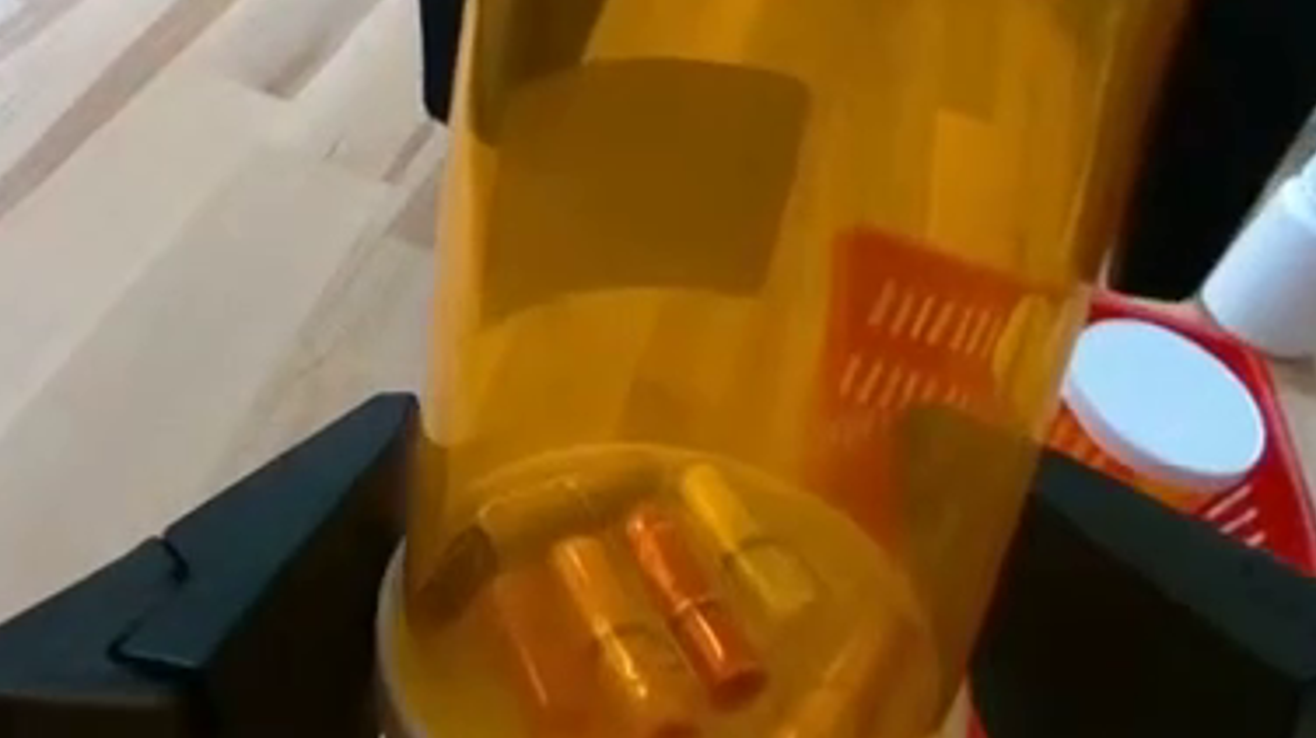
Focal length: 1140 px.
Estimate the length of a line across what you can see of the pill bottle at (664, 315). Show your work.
True size ~ 3.9 cm
Opposite edges: (440, 283), (1057, 371)
Size in pixels = sqrt((1057 - 440)**2 + (371 - 283)**2) = 623 px
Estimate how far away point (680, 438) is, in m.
0.070
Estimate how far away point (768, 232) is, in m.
0.064
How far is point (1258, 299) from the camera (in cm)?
37.7
